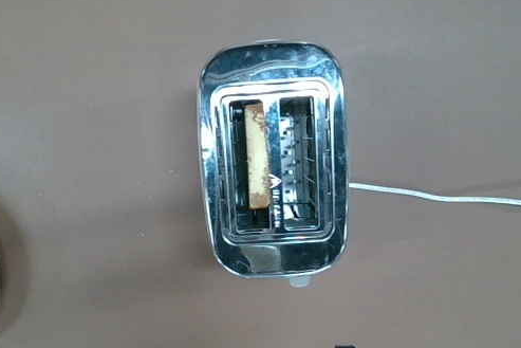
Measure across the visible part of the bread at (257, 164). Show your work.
Physical size ~ 11.0 cm
Edge pixels: (254, 103), (260, 208)
Size in pixels = sqrt((260 - 254)**2 + (208 - 103)**2) = 105 px
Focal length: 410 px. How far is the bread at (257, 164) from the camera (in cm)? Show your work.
Depth = focal length * physical size / size in pixels = 410 * 11.0 / 105 = 43.0 cm
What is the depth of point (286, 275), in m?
0.452
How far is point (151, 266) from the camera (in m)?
0.640
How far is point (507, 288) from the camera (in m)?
0.624
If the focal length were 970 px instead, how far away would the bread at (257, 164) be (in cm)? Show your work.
Depth = focal length * physical size / size in pixels = 970 * 11.0 / 105 = 101.6 cm
